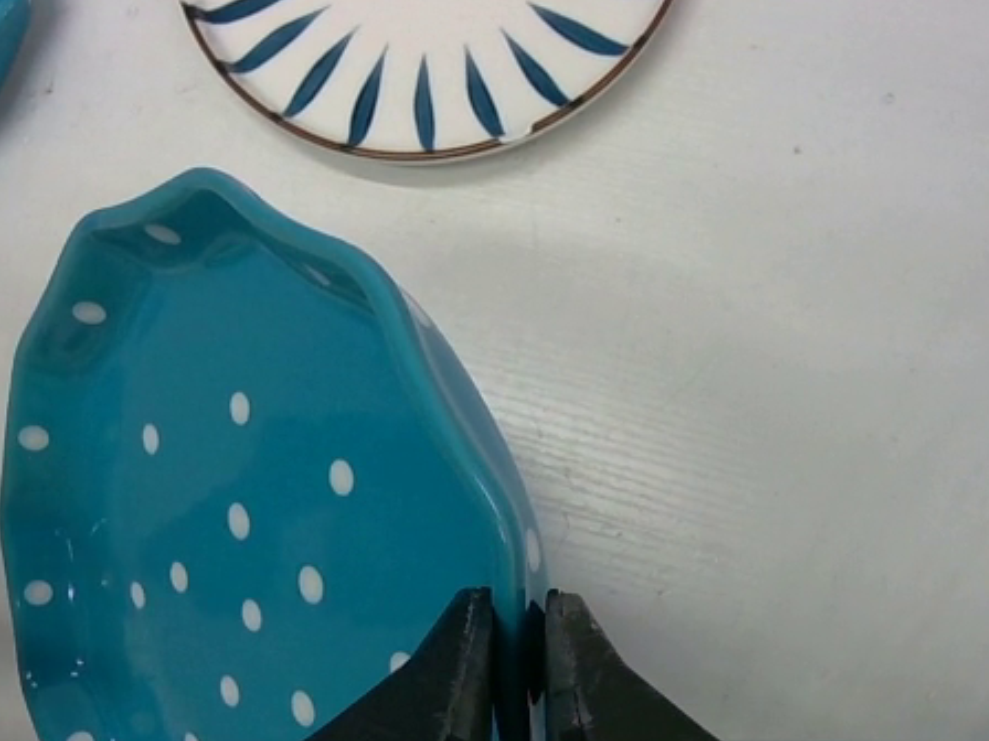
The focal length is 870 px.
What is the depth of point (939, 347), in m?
0.310
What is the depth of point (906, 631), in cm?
30.1
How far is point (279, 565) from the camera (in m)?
0.191
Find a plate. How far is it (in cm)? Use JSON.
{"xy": [380, 60], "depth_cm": 33.2}
